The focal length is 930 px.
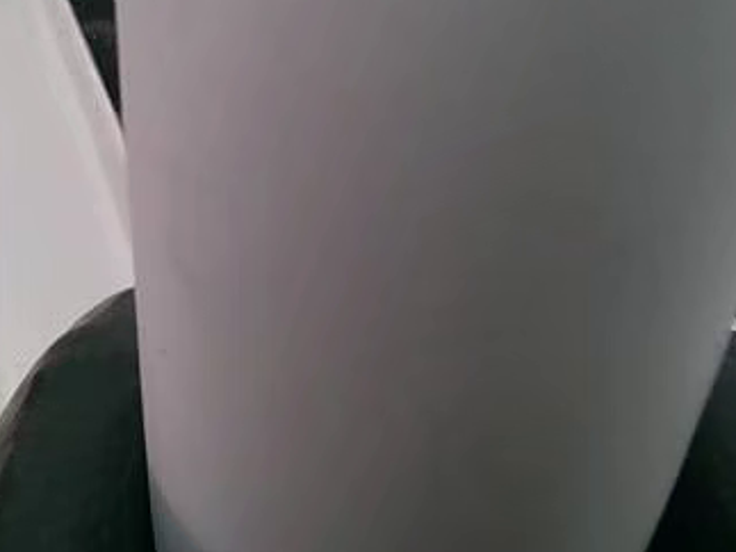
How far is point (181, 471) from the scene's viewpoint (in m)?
0.059

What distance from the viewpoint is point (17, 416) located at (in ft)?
0.211

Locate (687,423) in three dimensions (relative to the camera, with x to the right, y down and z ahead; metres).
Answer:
(0.020, 0.009, 0.061)

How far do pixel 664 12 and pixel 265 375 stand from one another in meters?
0.030

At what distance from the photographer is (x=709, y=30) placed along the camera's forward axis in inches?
2.02

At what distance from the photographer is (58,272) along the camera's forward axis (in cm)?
19.1

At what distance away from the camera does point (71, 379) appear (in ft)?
0.215

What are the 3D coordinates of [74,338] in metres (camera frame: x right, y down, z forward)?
(-0.023, 0.005, 0.070)

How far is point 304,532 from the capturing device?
2.21 inches

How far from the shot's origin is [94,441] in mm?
61

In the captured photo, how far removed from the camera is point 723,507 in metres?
0.061

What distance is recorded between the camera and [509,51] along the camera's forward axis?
0.051 meters

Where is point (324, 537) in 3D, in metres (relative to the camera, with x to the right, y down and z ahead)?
(-0.003, 0.015, 0.056)
